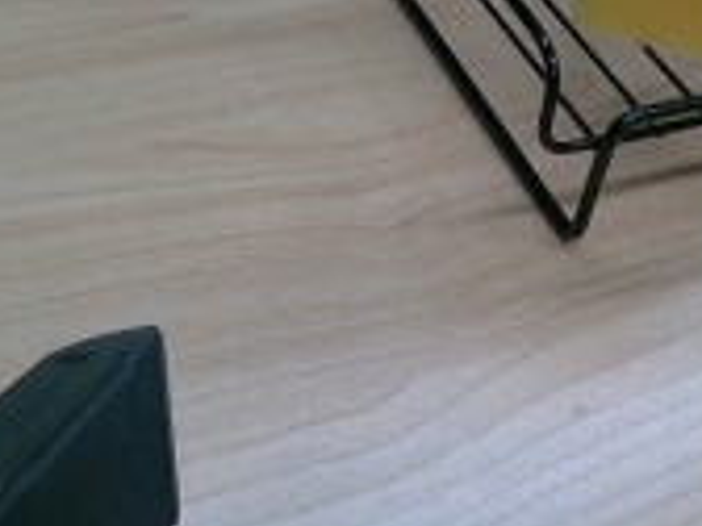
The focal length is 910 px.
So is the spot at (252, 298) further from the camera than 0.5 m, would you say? No.
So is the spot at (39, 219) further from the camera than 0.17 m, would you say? Yes.
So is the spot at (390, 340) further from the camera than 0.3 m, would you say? No.
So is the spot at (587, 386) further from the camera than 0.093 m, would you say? Yes.
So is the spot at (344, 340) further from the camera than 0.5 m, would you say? No.
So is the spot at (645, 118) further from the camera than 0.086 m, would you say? Yes.
